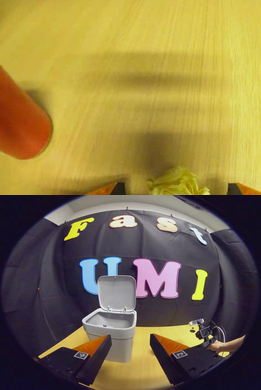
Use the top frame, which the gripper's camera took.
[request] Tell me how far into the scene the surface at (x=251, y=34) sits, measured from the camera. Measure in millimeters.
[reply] 245 millimeters
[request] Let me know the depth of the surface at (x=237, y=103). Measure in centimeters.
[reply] 18.7 centimeters
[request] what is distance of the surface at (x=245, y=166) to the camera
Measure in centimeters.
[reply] 15.1 centimeters
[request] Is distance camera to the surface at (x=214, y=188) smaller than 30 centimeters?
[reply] Yes
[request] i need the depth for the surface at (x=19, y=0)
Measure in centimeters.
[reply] 40.1 centimeters
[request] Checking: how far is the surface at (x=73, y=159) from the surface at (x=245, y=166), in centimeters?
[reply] 14.8 centimeters
